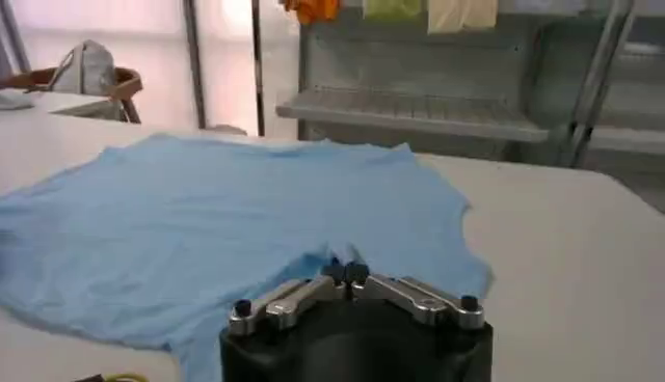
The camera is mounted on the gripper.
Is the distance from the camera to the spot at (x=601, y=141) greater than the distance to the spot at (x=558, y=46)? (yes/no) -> no
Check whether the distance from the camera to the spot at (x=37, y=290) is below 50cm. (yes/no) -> yes
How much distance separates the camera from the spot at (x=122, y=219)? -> Depth: 40.3cm.
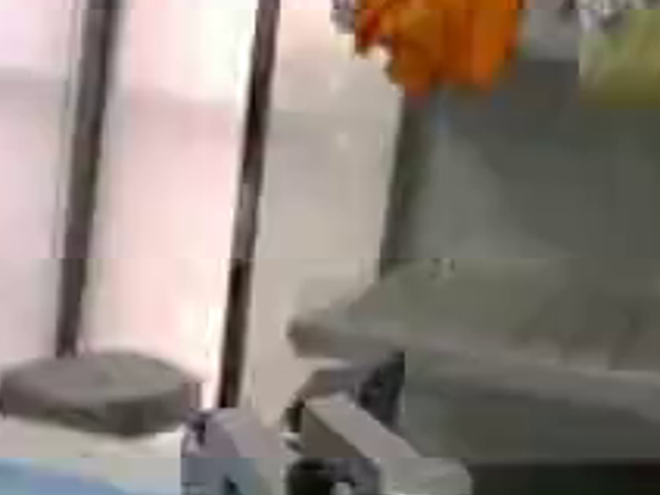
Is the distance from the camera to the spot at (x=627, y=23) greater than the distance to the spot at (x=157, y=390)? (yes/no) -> no
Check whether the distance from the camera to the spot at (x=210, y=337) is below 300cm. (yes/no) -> yes
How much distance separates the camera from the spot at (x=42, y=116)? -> Depth: 207.6cm.
